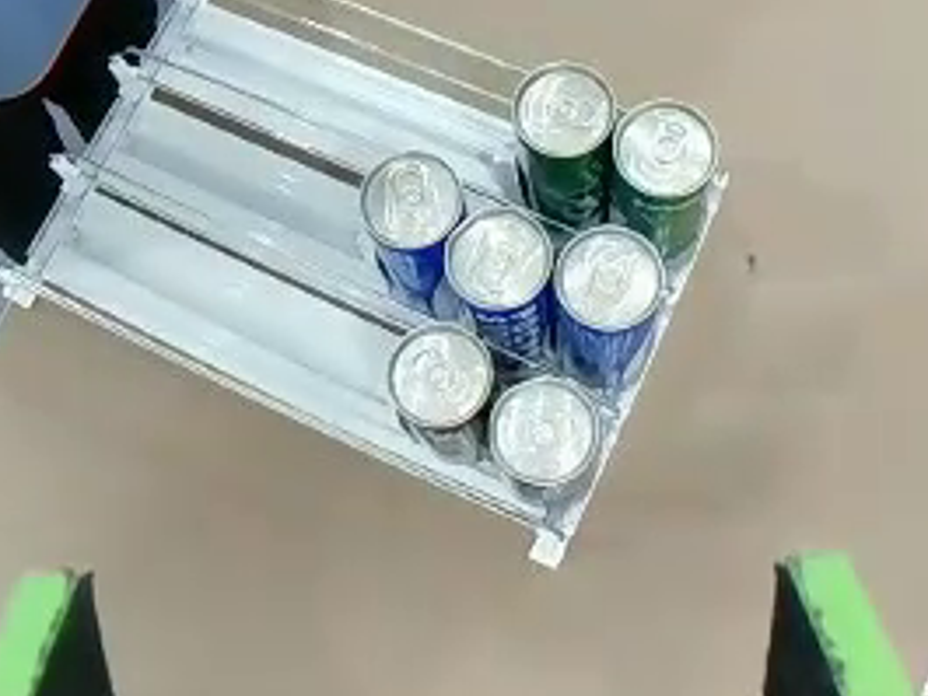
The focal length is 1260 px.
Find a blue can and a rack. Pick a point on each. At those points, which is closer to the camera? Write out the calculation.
Blue can: pixel (499, 253), depth ~ 59.7 cm
Rack: pixel (204, 236), depth ~ 76.4 cm
Depths: 59.7 < 76.4
Closer to the camera: blue can
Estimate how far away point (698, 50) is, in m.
0.78
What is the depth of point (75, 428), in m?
0.73
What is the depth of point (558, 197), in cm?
66.9
